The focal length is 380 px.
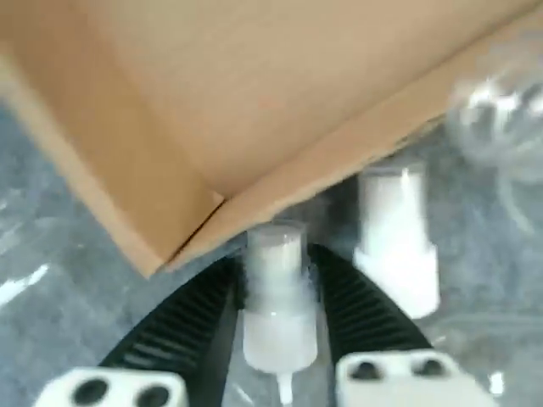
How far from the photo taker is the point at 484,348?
124 millimetres

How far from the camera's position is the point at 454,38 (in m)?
0.096

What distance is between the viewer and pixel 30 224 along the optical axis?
0.129m

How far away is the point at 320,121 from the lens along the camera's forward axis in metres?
0.106

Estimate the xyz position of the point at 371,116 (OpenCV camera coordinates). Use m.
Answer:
(0.025, -0.021, 0.095)

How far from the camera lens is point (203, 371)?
0.083 m

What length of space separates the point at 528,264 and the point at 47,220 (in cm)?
15.1

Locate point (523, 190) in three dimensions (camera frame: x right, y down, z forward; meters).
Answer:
(0.071, -0.003, 0.107)

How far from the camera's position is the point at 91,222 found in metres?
0.126

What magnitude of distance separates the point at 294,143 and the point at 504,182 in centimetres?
5.9

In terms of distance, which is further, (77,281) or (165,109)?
(77,281)

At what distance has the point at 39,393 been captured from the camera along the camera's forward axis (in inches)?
6.00

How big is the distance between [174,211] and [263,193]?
2.1 centimetres

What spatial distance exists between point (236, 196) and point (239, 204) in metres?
0.016

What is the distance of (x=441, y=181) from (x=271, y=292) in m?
0.057

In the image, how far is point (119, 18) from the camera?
10.4 centimetres

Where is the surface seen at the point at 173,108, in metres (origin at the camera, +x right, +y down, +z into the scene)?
(-0.028, -0.027, 0.109)

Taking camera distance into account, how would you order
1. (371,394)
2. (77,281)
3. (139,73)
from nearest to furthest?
(371,394)
(139,73)
(77,281)

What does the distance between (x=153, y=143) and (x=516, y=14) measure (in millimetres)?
94

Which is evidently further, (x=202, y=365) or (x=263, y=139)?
(x=263, y=139)

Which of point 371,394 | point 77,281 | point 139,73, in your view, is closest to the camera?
point 371,394

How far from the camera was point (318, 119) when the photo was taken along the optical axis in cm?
10.6
